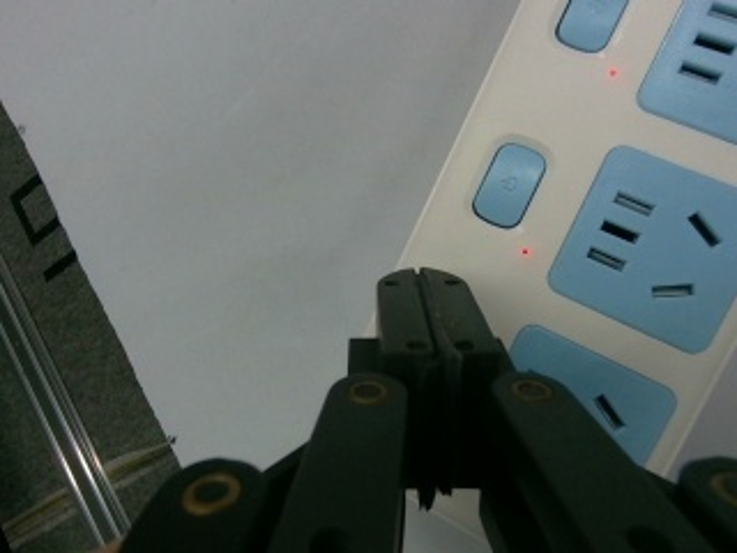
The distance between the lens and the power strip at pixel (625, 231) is 10.4 cm.
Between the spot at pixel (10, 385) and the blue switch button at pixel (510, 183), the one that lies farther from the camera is the spot at pixel (10, 385).
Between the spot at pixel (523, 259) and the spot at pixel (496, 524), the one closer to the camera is the spot at pixel (496, 524).
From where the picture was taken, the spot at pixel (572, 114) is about 10.7 cm away.
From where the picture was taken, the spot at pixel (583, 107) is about 10.7 cm away.
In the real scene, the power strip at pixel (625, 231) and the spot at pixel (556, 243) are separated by 1.4 cm, point to point.
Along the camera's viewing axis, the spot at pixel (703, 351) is 9.9 cm out.
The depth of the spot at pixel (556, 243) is 10.8 cm.
